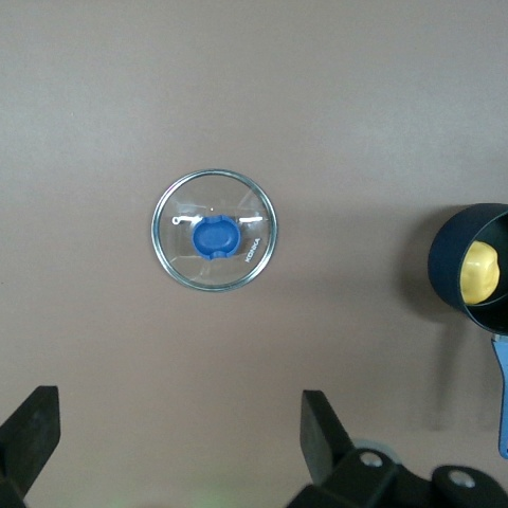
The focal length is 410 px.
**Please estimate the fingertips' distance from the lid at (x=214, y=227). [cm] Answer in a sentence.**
The Euclidean distance from the gripper fingertips to the lid at (x=214, y=227) is 37.3 cm.

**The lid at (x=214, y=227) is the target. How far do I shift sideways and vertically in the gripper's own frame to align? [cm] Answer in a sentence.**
The in-plane displacement from the gripper axis to the lid at (x=214, y=227) amounts to 1.9 cm to the right and 7.0 cm up.

